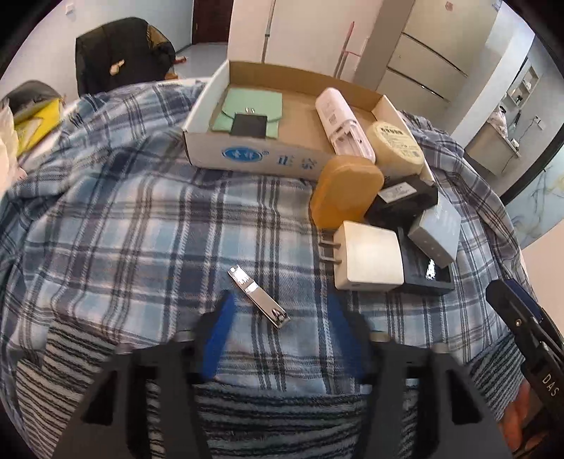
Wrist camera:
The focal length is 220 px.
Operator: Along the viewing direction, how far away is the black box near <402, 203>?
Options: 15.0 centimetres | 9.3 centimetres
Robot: 15.0 centimetres
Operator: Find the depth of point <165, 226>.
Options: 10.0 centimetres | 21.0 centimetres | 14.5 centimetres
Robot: 14.5 centimetres
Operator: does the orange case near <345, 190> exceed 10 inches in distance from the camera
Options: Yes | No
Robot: No
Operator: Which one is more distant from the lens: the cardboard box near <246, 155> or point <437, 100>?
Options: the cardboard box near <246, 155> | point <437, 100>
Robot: point <437, 100>
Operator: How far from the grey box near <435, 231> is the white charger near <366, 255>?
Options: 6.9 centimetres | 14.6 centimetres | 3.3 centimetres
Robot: 6.9 centimetres
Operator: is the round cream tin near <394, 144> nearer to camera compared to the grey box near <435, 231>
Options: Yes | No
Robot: No
